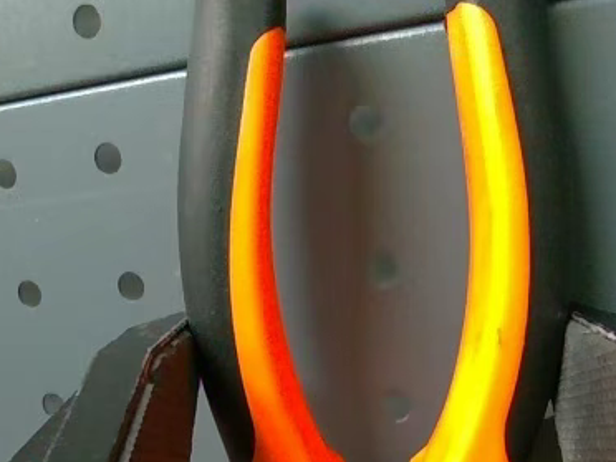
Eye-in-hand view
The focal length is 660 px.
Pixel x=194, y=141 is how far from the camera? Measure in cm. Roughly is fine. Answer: 9 cm
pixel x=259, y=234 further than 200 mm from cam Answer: nope
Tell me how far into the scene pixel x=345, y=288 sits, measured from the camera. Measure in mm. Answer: 109 mm
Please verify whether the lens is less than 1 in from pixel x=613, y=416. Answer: nope
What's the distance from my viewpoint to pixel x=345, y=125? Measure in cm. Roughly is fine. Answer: 11 cm
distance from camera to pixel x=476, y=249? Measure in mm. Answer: 87 mm
